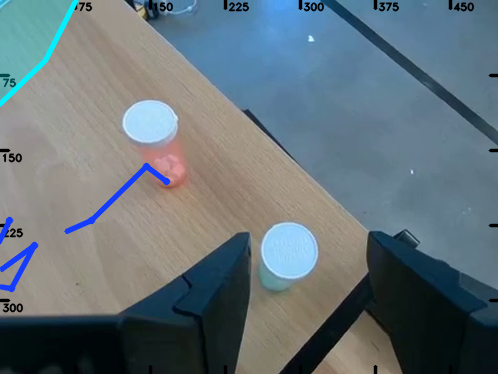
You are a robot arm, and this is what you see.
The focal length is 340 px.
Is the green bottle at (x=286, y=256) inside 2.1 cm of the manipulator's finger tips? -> no
